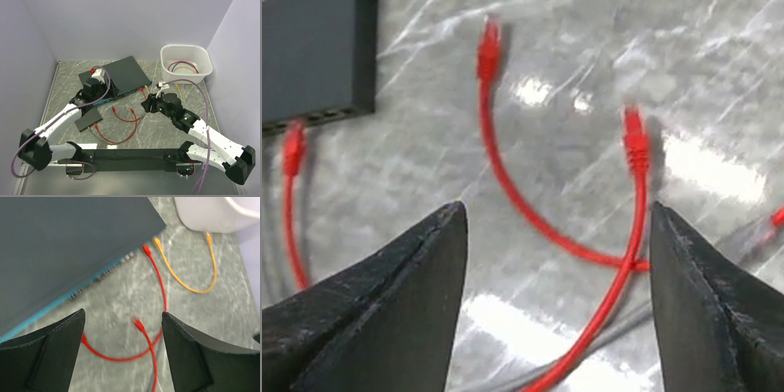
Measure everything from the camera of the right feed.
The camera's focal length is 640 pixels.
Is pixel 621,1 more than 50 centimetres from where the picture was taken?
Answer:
no
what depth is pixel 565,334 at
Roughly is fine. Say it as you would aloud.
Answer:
thirty-six centimetres
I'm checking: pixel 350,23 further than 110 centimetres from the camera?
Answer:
no
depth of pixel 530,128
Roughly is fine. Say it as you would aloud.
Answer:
thirty-nine centimetres
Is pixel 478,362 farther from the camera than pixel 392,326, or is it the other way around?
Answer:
pixel 478,362
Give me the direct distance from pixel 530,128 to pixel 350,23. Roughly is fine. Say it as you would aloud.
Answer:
fifteen centimetres
